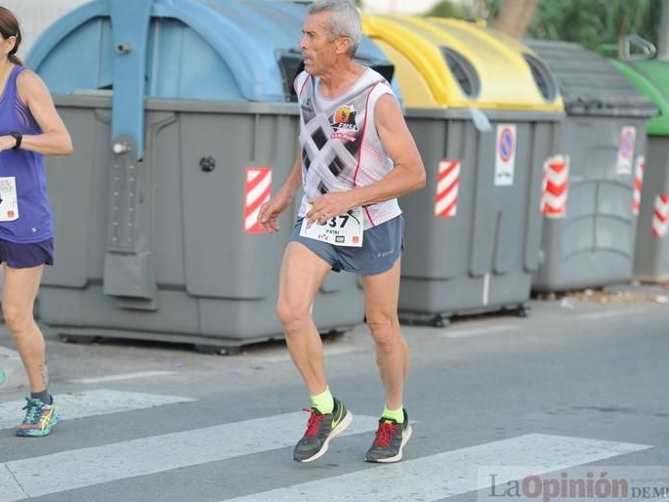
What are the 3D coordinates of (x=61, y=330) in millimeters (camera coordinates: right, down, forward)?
(-1672, 487, 9331)

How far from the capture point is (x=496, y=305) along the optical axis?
11299mm

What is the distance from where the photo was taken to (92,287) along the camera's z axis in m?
9.19

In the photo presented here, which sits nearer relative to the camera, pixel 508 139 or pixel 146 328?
pixel 146 328

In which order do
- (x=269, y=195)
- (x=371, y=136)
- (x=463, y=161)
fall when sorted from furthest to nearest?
(x=463, y=161)
(x=269, y=195)
(x=371, y=136)

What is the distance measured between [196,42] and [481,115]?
2.51 m

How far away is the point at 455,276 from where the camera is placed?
10806mm

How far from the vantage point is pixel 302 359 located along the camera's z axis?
5.97 metres

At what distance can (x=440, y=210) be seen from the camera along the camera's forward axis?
10596 millimetres

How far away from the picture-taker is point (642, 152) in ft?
44.3

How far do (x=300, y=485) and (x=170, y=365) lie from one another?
312 centimetres

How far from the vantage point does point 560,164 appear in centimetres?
1215

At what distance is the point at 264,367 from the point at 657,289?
6155 mm

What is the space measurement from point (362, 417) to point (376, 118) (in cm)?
182

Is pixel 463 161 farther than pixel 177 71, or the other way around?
pixel 463 161

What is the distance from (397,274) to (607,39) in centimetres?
1769

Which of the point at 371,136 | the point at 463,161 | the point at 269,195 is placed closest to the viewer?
the point at 371,136

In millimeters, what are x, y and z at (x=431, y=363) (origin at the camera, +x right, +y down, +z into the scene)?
(580, 677, 9164)

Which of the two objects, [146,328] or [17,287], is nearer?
[17,287]

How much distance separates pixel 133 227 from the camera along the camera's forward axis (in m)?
8.95

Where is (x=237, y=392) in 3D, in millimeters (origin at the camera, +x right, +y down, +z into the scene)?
(-500, 730, 7896)

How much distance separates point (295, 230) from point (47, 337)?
3.95 metres

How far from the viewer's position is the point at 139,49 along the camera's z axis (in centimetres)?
885
